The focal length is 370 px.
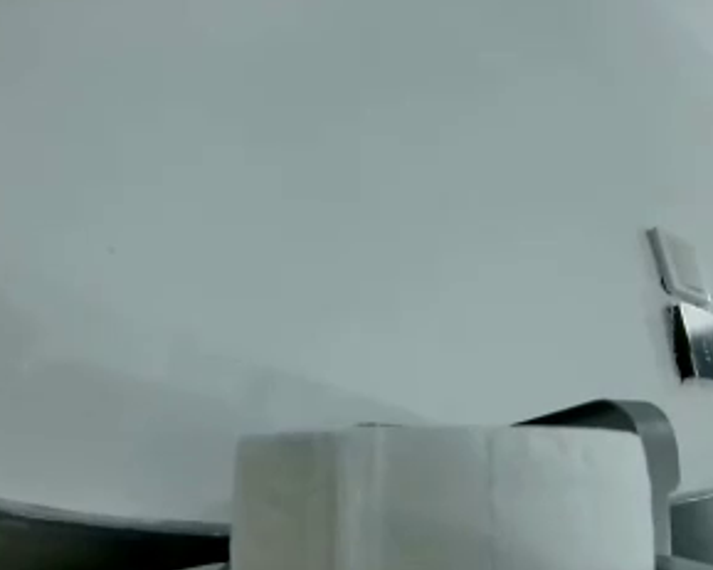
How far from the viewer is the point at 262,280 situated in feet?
0.81

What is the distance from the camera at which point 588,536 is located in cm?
4.5

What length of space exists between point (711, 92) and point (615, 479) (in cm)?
132.5

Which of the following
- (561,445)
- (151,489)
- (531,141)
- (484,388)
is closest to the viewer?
(561,445)

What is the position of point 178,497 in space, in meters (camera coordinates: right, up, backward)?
(-0.102, -0.109, -0.179)

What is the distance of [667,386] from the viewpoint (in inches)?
10.42

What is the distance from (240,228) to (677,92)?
93.1 cm

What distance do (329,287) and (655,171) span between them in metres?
0.49

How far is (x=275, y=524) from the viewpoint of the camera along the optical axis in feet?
0.20

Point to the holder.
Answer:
(635,425)

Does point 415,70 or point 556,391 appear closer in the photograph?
point 556,391

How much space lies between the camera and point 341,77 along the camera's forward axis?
1.160 feet

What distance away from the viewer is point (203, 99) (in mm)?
310

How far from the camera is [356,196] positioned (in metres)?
0.29

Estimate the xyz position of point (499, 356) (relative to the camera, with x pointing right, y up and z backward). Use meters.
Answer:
(0.101, -0.049, -0.248)

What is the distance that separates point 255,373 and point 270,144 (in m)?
0.18

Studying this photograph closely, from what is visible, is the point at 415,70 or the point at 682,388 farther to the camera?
the point at 415,70

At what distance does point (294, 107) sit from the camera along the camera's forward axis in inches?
12.67
